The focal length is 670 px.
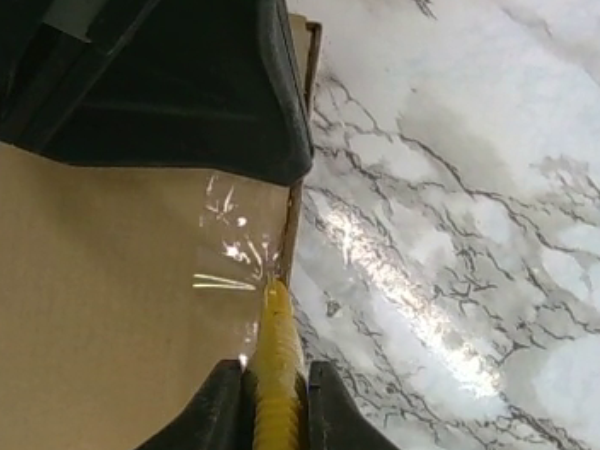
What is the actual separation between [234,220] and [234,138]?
0.117 ft

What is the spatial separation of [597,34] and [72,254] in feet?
0.699

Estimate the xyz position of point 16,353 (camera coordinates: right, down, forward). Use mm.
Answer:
(-85, 38, 196)

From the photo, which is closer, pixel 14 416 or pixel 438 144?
pixel 14 416

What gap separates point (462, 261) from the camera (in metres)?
0.268

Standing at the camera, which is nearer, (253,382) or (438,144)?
(253,382)

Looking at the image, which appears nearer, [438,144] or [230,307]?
[230,307]

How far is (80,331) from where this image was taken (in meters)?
0.199

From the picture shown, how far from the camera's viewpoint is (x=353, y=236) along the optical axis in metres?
0.263

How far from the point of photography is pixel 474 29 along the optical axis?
0.262 meters

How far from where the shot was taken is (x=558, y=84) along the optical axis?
267 mm

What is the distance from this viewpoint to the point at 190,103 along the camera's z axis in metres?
0.159

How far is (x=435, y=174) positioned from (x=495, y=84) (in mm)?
42

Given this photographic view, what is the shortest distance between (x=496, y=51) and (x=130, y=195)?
0.503 feet

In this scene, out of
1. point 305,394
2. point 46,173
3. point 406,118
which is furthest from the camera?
point 406,118

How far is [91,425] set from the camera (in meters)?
0.201

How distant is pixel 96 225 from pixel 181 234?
0.025 meters

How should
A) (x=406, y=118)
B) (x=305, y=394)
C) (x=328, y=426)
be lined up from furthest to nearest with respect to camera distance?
(x=406, y=118) → (x=305, y=394) → (x=328, y=426)

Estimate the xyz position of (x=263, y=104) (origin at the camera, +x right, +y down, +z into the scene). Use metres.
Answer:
(-0.009, -0.029, 0.164)

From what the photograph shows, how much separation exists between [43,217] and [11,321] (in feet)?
0.107

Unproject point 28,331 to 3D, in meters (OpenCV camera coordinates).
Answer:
(-0.081, 0.032, 0.196)

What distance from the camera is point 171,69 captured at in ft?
0.486

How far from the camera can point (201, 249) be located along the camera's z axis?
7.99 inches
